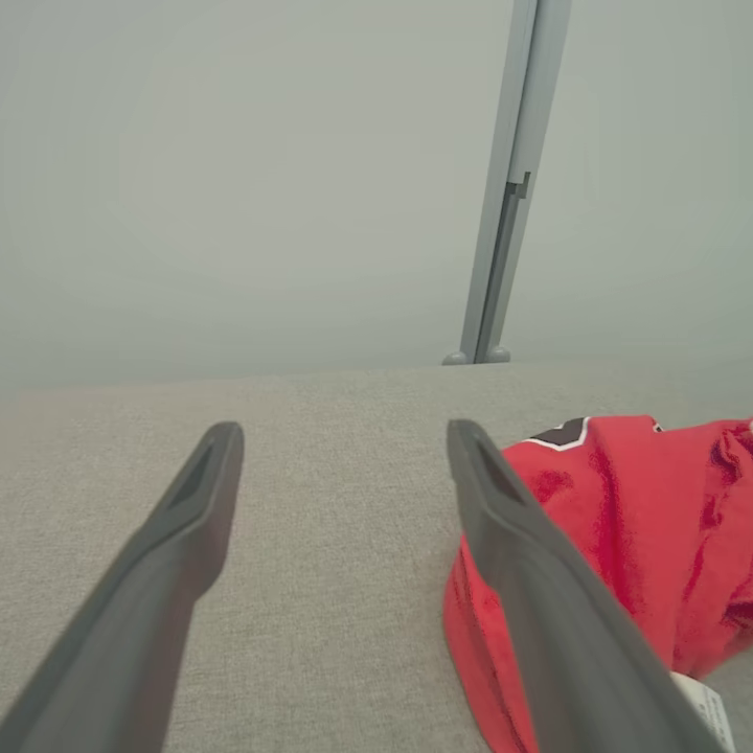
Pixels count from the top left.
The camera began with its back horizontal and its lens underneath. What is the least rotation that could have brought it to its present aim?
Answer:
About 63°.
